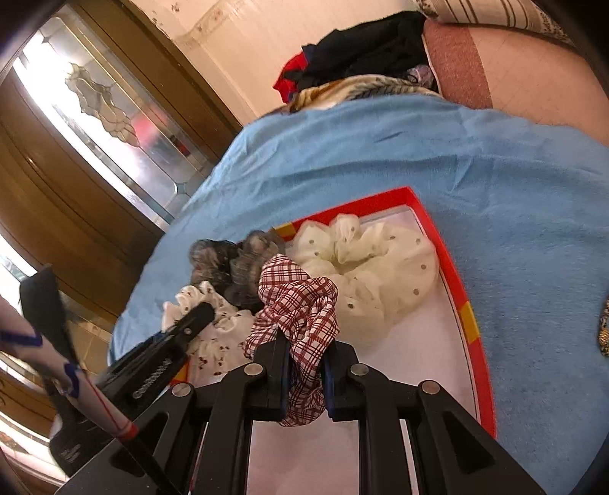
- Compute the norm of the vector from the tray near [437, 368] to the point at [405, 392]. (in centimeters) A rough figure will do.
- 8 cm
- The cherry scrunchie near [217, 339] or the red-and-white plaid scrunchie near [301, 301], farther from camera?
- The cherry scrunchie
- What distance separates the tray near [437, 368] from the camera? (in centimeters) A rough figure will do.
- 12 cm
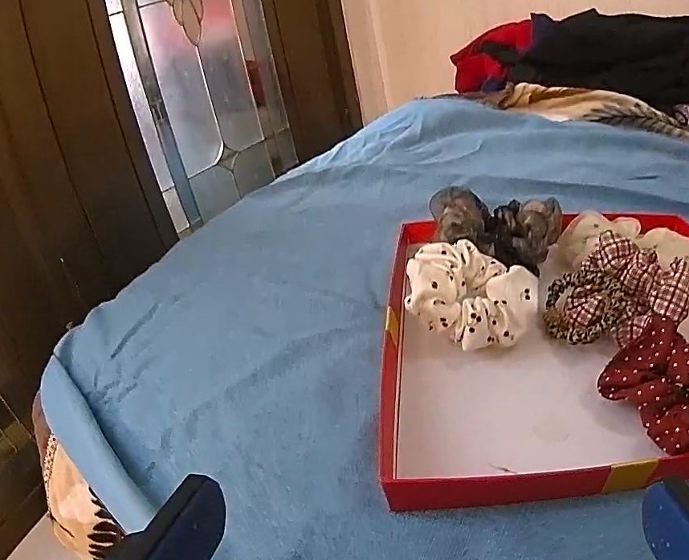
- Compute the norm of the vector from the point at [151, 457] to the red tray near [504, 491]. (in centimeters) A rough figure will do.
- 24 cm
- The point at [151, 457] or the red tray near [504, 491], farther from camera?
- The point at [151, 457]
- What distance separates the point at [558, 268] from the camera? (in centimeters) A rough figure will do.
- 37 cm
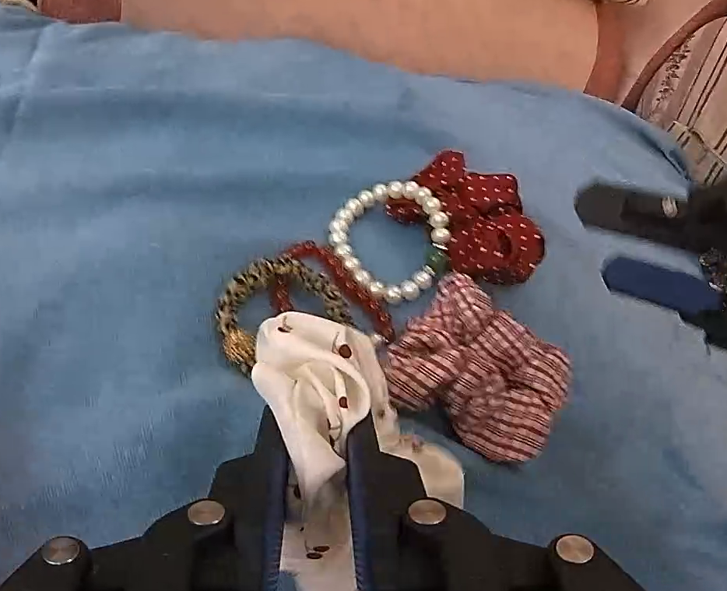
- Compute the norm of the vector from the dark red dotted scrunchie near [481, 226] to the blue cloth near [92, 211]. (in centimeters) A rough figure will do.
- 20 cm
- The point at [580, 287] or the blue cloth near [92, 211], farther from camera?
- The point at [580, 287]
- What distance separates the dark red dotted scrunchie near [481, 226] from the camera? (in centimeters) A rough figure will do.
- 24 cm
